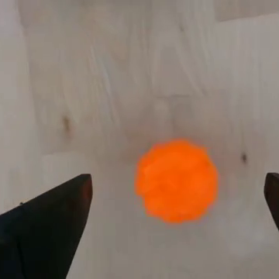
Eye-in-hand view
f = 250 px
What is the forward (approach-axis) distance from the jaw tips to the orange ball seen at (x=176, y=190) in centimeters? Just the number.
5.4
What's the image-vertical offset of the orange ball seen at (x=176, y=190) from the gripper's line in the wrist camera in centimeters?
down by 3.7
